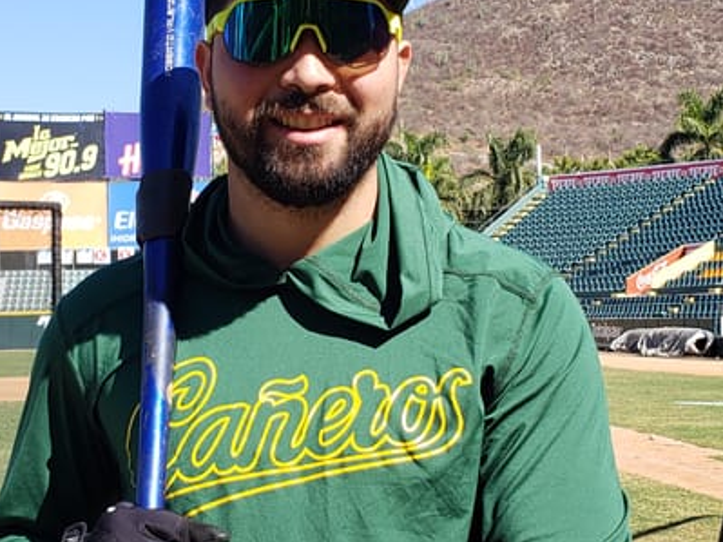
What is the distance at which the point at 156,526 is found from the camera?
69.5 inches

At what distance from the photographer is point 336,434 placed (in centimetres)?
185

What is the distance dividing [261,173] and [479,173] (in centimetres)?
6279

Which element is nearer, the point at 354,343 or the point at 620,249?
the point at 354,343

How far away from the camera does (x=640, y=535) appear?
35.7 feet

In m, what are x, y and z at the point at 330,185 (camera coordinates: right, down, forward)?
(-0.04, -0.11, 1.91)

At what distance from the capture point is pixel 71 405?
2065mm

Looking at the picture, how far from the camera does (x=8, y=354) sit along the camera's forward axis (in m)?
12.3

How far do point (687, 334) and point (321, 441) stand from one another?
34.8 metres

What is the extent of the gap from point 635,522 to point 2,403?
4862 mm

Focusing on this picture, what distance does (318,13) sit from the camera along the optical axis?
6.37 feet

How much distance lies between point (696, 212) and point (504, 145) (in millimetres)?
18016

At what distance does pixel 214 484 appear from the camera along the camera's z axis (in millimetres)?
1888

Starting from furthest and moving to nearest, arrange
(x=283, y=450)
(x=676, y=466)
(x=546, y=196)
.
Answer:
(x=546, y=196) → (x=676, y=466) → (x=283, y=450)

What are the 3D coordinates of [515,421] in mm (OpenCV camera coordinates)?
(187, 182, 1874)

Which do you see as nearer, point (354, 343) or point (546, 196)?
point (354, 343)

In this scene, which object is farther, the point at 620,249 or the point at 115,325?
the point at 620,249

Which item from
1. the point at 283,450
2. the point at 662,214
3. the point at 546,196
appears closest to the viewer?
the point at 283,450

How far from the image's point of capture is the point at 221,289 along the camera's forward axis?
6.58 ft

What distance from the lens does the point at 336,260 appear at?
1.94m

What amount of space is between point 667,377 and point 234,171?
27.5 m

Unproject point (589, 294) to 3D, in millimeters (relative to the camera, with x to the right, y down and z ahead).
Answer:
(6268, 642, 42411)

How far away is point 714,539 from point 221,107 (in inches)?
375
